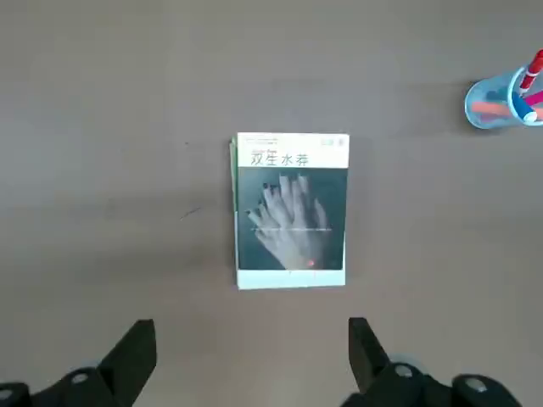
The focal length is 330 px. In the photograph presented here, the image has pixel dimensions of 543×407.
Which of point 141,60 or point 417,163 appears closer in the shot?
point 141,60

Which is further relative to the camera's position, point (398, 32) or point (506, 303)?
point (506, 303)

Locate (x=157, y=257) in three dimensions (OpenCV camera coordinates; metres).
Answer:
(-0.193, 0.088, 0.548)

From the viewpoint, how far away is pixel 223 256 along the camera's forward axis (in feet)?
1.83

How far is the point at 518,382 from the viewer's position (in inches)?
24.76

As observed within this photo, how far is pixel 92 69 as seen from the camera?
50.2 centimetres

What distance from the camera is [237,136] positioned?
479 mm

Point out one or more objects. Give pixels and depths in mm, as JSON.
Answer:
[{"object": "book", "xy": [290, 212], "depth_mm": 504}]

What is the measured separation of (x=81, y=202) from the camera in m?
0.53

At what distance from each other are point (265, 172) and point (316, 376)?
38.7 centimetres

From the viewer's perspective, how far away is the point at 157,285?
0.55 metres

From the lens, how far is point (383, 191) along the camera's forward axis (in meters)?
0.56

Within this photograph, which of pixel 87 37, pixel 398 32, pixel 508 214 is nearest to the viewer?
pixel 87 37

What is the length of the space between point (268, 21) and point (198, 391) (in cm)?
63.8

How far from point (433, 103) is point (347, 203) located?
221 mm

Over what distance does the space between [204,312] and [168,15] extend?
48.3 centimetres

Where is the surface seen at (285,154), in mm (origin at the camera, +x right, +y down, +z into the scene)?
(19, -74, 488)

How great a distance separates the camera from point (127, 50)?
1.647ft
